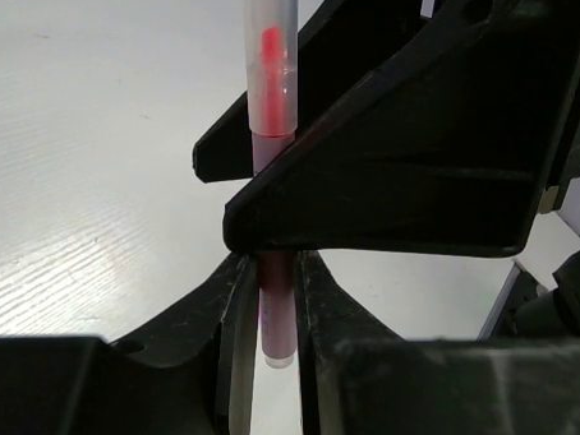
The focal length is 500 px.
What is the distance between the camera and the spot at pixel [493, 267]? No need to be exact.

58 centimeters

Is the spot at pixel [516, 237] or the spot at pixel [91, 411] the nearer one?

the spot at pixel [91, 411]

Is the spot at pixel [51, 52] or the spot at pixel [309, 199] the nearer one?

the spot at pixel [309, 199]

From where this photo was taken, how far away is the spot at pixel [385, 287]? No need to be exact.

46 centimeters

